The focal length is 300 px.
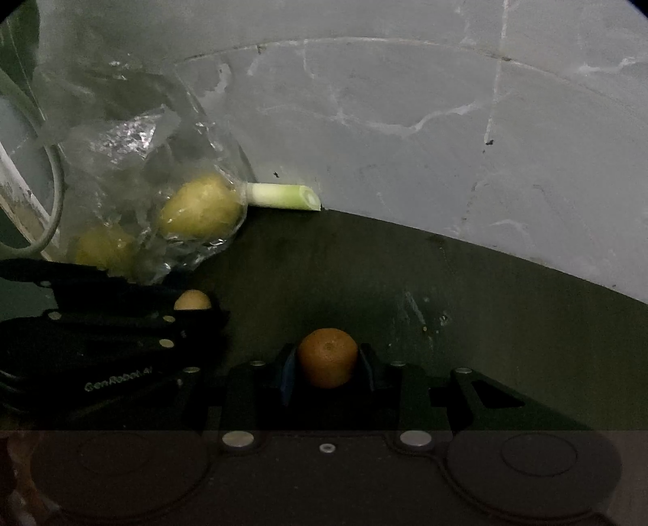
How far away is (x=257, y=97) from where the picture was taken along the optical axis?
0.185 meters

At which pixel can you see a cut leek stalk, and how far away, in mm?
(284,196), 238 mm

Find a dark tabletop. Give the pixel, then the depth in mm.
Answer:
[364,275], 208 mm

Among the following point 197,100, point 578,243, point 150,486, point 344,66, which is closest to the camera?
point 150,486

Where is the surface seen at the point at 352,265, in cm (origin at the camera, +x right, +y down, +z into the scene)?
(1.7, -1.1, 21.4)

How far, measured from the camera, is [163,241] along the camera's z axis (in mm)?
198

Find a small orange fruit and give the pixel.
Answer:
[327, 358]

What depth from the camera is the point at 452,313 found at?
0.185 metres

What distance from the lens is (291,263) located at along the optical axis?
8.68 inches

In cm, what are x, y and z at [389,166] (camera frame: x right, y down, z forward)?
(4.2, -7.9, 19.8)

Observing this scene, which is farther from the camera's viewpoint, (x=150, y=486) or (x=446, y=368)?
(x=446, y=368)

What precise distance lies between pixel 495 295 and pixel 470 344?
0.137ft

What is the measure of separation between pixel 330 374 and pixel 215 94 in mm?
211

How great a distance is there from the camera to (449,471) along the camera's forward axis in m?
0.045

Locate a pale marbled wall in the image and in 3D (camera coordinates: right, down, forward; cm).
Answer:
(405, 121), at (4.7, -9.8, 16.6)

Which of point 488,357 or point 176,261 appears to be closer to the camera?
point 488,357

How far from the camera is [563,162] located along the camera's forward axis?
0.446 ft

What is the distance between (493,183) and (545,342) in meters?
0.111

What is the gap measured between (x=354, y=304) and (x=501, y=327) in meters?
0.099

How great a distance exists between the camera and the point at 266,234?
23.9 centimetres

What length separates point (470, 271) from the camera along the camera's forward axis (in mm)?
200
